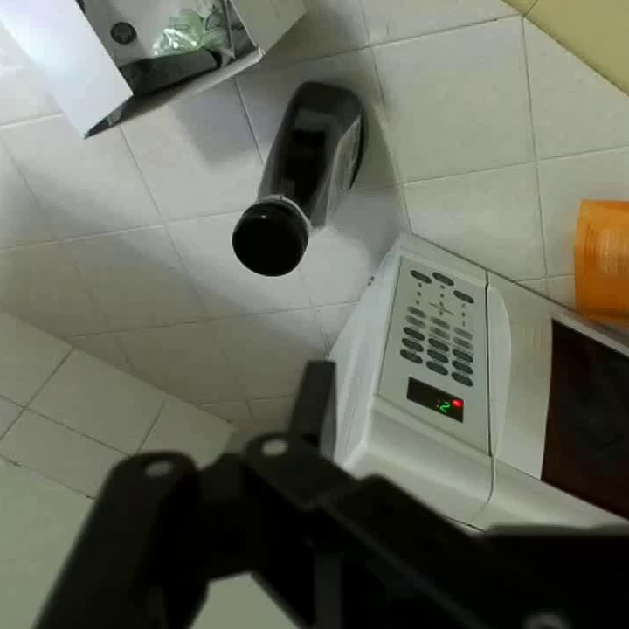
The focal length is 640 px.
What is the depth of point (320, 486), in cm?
10.1
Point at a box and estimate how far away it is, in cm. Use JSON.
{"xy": [69, 79], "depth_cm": 36.9}
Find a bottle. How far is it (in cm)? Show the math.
Pixel: (314, 153)
Edge pixels: (265, 165), (336, 196)
Size in pixels = √((336 - 265)² + (196 - 165)²) = 77 px
Real size ≈ 5.0 cm
Distance from the camera = focal length × real size / size in pixels = 640 × 5.0 / 77 = 41.6 cm
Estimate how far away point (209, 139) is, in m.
0.52
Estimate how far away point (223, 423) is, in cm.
72.4
